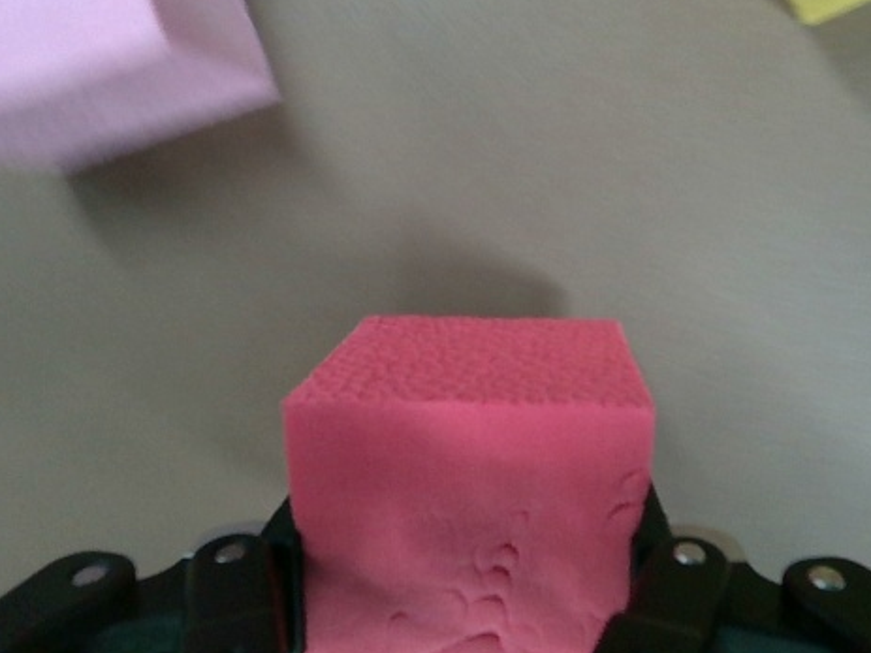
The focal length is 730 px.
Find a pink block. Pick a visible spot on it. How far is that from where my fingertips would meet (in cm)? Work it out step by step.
Where the fingertips would meet: at (479, 511), depth ~ 16.4 cm
Pink block: at (471, 454), depth ~ 11.7 cm
Ahead = object depth - fingertip depth = 11.7 - 16.4 = -4.7 cm
Right of the fingertips ~ 0.2 cm
Down from the fingertips ~ -2.7 cm
Distance = sqrt(ahead**2 + right**2 + down**2) = sqrt((-4.7)**2 + 0.2**2 + (-2.7)**2) = 5.4 cm
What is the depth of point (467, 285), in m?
0.191
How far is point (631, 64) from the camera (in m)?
0.188
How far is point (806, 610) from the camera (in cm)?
10.2
